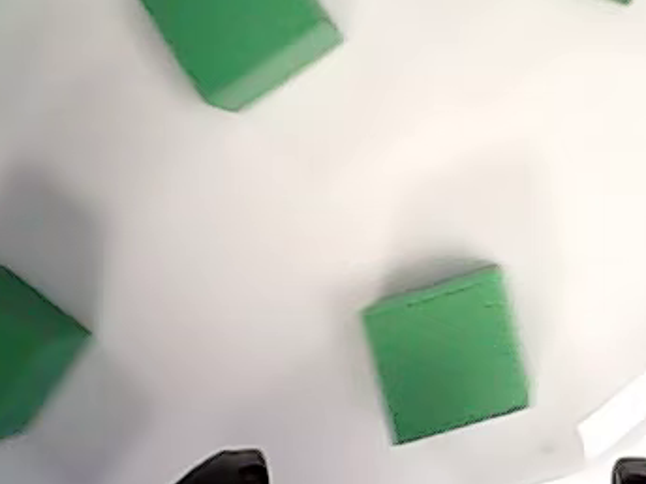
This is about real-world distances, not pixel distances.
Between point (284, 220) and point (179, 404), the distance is 4.0 cm.
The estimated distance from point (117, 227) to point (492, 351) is 8.1 cm.
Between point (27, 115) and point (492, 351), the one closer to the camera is point (492, 351).
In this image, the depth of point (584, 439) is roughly 18.0 cm.
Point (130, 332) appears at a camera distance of 19.6 cm.
